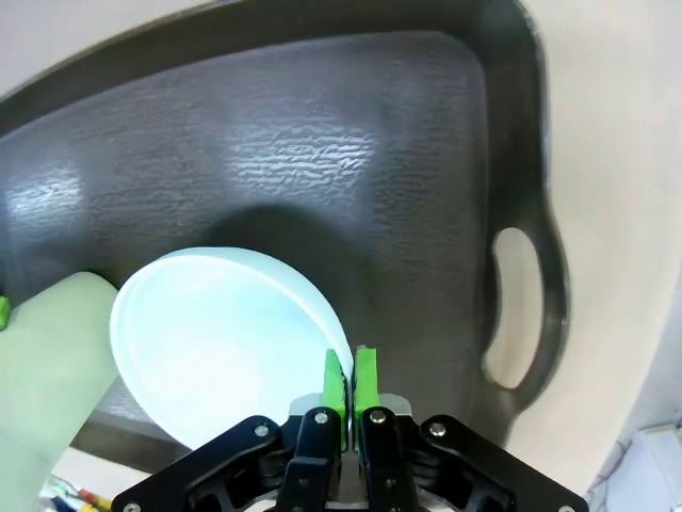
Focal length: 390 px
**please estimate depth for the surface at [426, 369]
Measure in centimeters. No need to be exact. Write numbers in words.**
twenty centimetres

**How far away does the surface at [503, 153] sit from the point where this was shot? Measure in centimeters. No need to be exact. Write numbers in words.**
fourteen centimetres

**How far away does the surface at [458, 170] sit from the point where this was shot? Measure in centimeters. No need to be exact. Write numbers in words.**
sixteen centimetres

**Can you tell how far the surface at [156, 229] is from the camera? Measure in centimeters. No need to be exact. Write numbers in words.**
nineteen centimetres

